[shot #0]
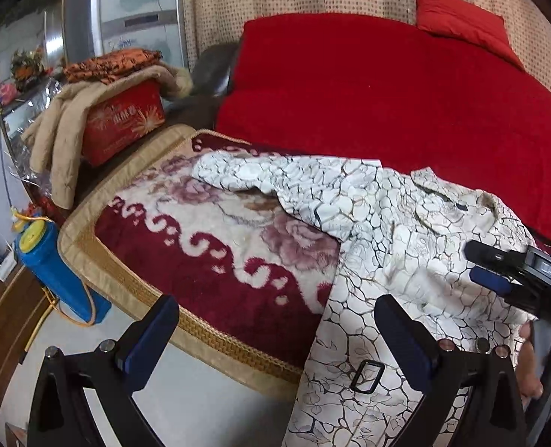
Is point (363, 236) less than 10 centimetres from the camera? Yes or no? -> no
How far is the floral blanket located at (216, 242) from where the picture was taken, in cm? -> roughly 35.2 centimetres
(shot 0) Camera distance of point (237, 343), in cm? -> roughly 26.7 centimetres
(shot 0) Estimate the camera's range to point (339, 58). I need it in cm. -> roughly 52.4 centimetres
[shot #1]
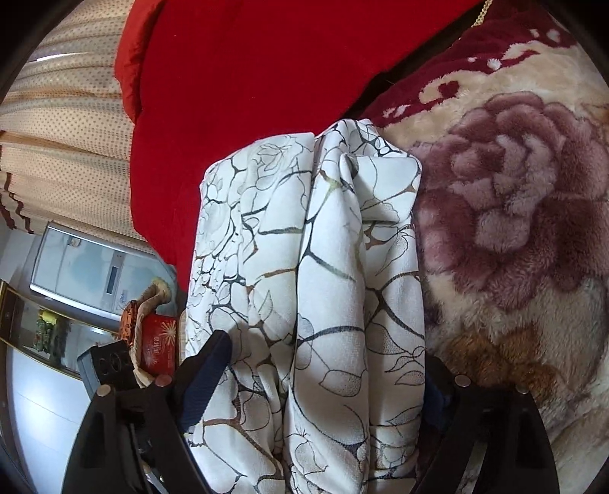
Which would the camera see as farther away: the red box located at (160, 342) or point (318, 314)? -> the red box located at (160, 342)
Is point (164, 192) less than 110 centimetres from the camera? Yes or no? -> yes
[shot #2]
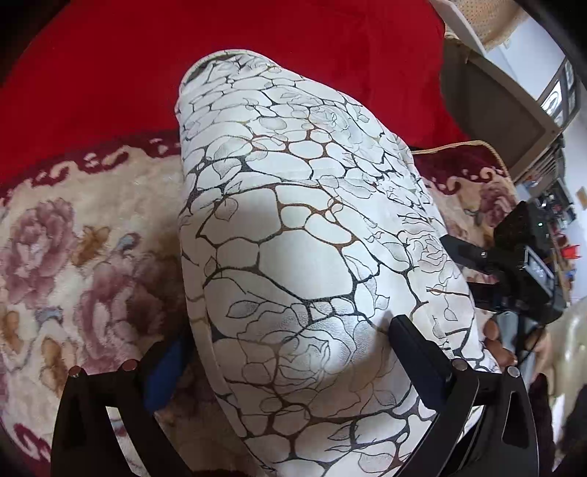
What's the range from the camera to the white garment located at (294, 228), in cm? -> roughly 10.3 centimetres
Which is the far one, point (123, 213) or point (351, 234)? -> point (123, 213)
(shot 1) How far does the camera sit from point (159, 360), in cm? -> roughly 93.9 centimetres
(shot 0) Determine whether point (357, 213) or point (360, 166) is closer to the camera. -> point (357, 213)
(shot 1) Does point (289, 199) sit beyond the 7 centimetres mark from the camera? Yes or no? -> yes
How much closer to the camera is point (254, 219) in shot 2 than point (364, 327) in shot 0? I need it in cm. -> 12.7 centimetres
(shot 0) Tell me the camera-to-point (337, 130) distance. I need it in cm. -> roughly 53.9 centimetres
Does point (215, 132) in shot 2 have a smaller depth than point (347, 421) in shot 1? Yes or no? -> no
